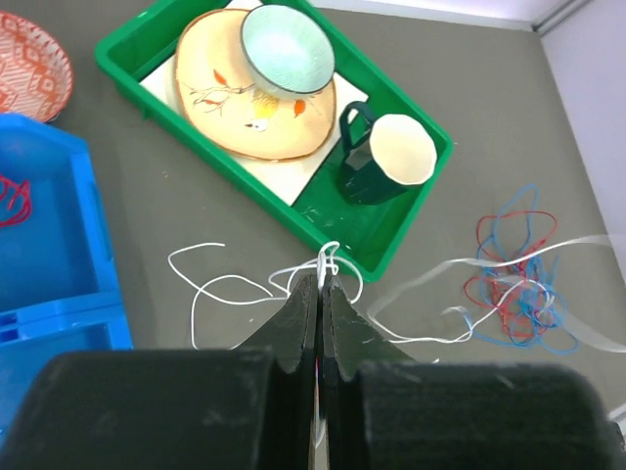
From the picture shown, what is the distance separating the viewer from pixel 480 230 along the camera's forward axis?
0.59 meters

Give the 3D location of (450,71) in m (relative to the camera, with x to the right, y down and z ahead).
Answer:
(0.225, -0.278, 0.646)

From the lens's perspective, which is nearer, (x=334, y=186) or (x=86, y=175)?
(x=86, y=175)

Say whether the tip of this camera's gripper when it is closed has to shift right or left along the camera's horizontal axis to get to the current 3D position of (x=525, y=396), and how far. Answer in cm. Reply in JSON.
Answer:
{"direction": "right", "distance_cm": 1.6}

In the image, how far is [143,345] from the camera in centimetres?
37.8

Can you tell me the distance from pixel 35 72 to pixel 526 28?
85.1 cm

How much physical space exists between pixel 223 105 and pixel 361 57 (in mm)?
189

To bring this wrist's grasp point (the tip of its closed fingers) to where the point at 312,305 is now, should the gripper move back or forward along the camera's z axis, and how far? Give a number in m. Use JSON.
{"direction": "back", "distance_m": 0.041}

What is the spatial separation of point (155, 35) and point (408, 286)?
1.398ft

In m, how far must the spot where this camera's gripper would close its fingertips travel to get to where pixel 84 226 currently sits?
0.28

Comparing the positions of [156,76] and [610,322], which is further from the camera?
[610,322]

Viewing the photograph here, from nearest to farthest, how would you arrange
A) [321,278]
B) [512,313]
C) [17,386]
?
[321,278]
[17,386]
[512,313]

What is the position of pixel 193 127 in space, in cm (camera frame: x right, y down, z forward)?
(-12.5, -10.8, 38.2)

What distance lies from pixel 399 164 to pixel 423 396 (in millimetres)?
392

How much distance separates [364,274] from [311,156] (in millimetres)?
162

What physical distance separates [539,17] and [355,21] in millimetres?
459

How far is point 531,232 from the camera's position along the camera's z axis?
63.4cm

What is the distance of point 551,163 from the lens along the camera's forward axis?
2.289ft

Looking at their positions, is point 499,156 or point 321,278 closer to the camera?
point 321,278

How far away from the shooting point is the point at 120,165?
405 millimetres

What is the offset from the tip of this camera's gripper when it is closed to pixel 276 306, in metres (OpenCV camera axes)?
(-0.049, 0.063, 0.289)

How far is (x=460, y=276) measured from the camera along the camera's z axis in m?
0.55

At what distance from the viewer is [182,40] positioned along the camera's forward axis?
1.380ft

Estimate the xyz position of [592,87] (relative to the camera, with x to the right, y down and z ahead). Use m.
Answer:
(0.534, -0.288, 0.736)

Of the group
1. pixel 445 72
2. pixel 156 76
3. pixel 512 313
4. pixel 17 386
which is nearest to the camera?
pixel 17 386

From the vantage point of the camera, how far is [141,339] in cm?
37.8

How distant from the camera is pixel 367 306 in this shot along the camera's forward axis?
0.48 metres
